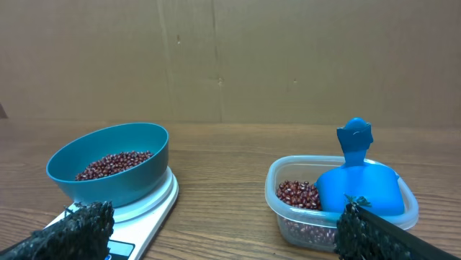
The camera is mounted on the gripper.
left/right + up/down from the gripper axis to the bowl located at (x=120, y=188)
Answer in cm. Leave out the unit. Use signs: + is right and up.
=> [-13.6, -11.7]
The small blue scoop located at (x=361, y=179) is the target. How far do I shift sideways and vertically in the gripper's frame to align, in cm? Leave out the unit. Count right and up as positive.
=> [13.6, -7.5]
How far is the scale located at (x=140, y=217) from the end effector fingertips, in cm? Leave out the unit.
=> 26.8
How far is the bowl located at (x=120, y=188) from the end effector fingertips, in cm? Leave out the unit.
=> 24.1
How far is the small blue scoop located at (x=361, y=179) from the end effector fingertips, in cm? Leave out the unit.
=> 19.9
